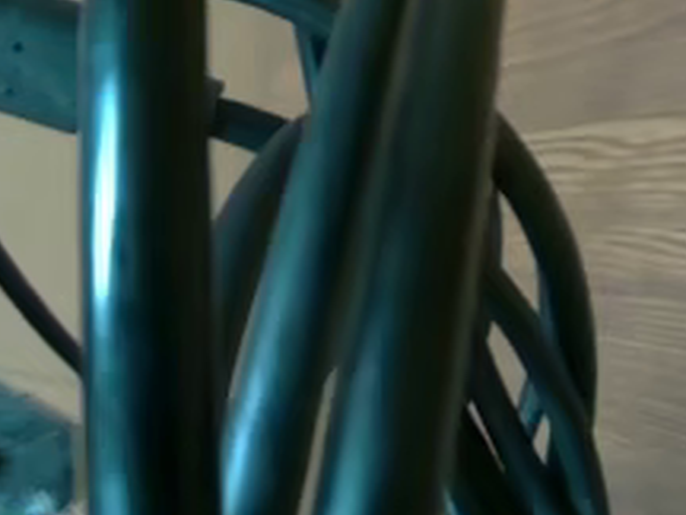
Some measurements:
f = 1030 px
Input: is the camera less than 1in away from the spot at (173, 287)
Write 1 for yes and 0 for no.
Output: 0
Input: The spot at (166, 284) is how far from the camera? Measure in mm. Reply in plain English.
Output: In camera coordinates, the spot at (166, 284) has a depth of 64mm.
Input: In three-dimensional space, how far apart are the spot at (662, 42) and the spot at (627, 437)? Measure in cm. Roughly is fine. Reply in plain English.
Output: The Euclidean distance from the spot at (662, 42) to the spot at (627, 437) measures 17cm.
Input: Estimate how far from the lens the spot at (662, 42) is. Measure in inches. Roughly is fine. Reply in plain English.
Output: The z-distance from the camera to the spot at (662, 42) is 19in.
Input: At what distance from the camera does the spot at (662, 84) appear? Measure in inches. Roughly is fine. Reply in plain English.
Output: The spot at (662, 84) sits 19in from the camera.
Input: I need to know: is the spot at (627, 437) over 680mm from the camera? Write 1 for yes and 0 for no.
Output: 0
